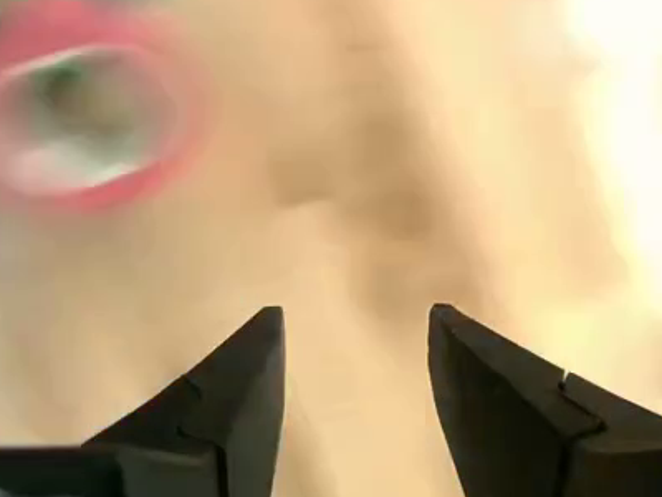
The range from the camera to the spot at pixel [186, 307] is 20.5 centimeters.
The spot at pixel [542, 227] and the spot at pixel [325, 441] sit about 13.9 centimeters from each other.
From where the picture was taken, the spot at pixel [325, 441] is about 22.7 centimeters away.
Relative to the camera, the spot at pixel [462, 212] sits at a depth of 24.0 centimeters.
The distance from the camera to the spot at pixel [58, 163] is 18.6 centimeters.
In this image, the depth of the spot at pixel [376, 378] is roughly 23.3 centimeters.
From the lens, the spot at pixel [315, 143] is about 21.6 centimeters away.
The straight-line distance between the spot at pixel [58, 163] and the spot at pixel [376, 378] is 15.1 centimeters.
